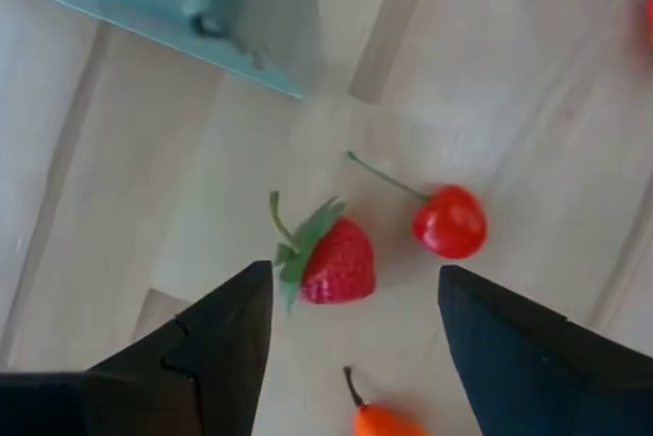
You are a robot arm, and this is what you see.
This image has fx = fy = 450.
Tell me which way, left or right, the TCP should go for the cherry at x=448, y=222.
Right.
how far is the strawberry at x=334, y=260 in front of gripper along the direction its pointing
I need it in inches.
1.3 in.
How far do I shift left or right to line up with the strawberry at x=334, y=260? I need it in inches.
0.2 in left.
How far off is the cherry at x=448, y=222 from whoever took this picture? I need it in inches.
5.9 in.
